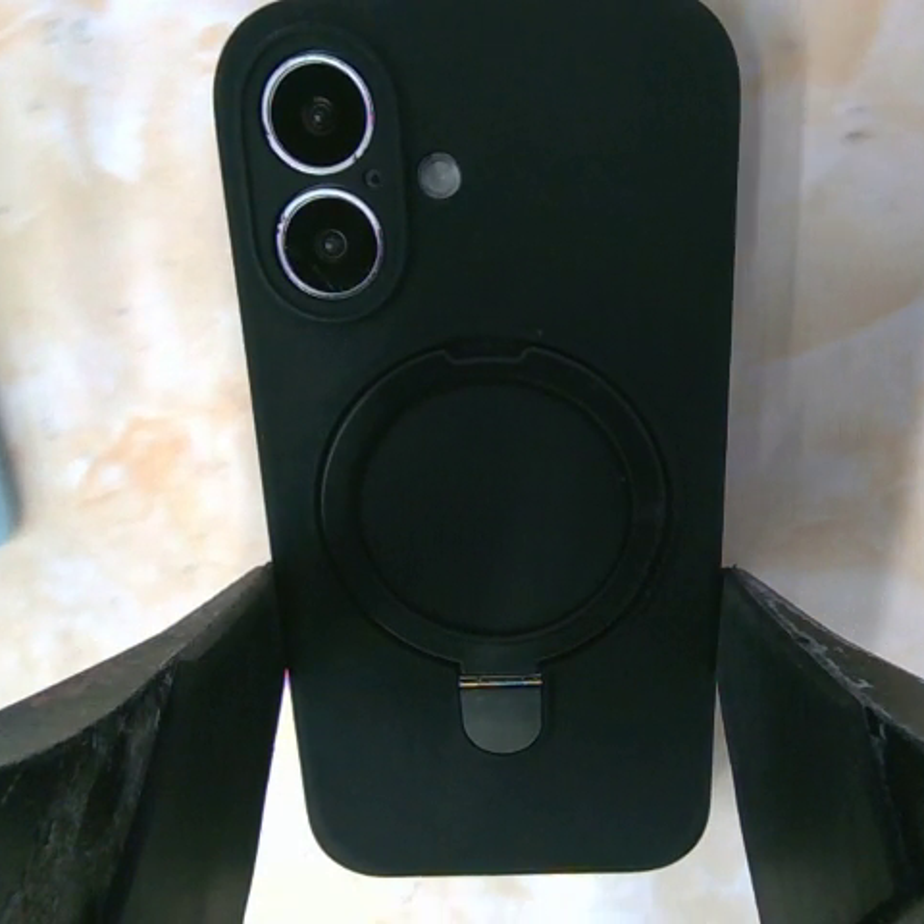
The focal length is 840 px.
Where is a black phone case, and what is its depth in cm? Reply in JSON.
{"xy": [491, 399], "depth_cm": 12.6}
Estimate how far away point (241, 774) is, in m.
0.113
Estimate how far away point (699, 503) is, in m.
0.132
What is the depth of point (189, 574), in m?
0.198
